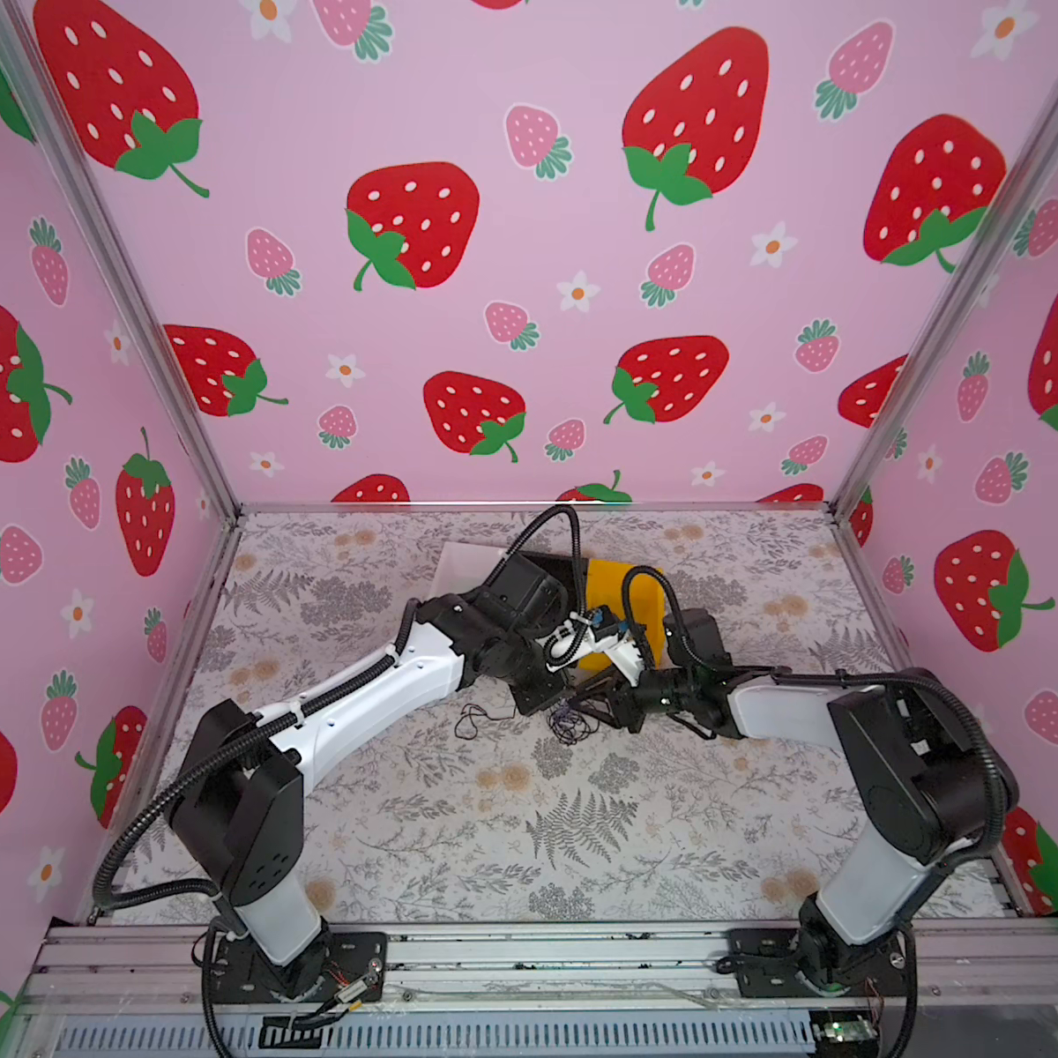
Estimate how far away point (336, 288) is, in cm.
94.6
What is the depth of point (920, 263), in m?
0.92
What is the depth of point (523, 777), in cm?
90.5
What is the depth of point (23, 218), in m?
0.76
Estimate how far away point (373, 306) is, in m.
0.97
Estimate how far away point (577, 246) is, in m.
0.91
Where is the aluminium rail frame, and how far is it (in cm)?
(84, 989), 73.9 cm
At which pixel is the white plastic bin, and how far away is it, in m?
(460, 566), 1.094 m
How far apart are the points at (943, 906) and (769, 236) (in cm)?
90.7
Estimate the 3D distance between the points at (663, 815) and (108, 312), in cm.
105.3
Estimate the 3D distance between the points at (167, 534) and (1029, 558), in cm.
125.8
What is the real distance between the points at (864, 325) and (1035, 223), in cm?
22.1
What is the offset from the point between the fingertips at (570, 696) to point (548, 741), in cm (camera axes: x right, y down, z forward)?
-2.9, 7.1, 3.0
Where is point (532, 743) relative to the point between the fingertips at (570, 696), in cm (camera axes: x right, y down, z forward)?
-5.3, 7.4, 2.9
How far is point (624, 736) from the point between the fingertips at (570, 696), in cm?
11.2
